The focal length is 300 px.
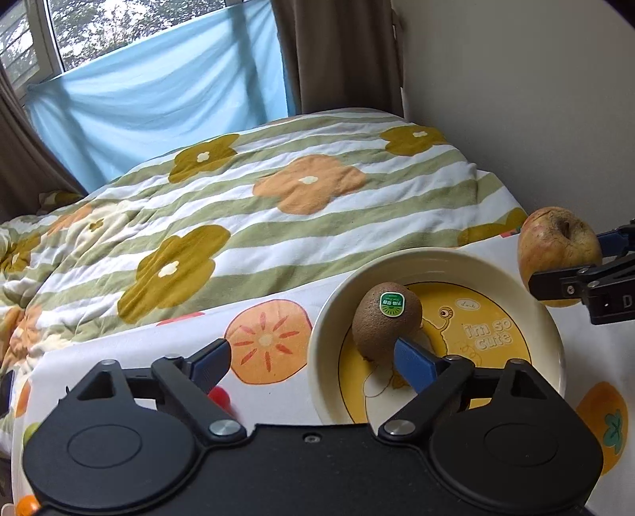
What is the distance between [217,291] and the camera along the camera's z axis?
0.52 meters

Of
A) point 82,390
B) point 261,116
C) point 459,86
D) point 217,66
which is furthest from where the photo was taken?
point 261,116

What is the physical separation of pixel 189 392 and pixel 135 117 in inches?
59.50

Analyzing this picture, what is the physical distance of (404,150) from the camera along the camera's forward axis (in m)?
0.79

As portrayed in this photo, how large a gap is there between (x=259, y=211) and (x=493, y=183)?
1.899 feet

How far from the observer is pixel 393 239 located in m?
0.56

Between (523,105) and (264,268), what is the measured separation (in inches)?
32.97

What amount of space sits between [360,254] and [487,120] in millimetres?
704

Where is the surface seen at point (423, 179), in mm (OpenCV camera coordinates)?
(279, -242, 681)

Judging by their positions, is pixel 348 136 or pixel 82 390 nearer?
pixel 82 390

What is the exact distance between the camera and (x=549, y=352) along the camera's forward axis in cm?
17.1

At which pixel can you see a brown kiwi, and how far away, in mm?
(387,320), 200 mm

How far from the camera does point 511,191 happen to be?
2.550 ft

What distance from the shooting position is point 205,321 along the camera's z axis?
274mm

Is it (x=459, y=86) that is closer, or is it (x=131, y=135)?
(x=459, y=86)

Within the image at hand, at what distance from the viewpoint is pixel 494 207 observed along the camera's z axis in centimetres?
56.1

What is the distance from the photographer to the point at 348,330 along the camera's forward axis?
23.4cm

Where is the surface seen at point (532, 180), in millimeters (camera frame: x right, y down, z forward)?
(657, -283, 671)
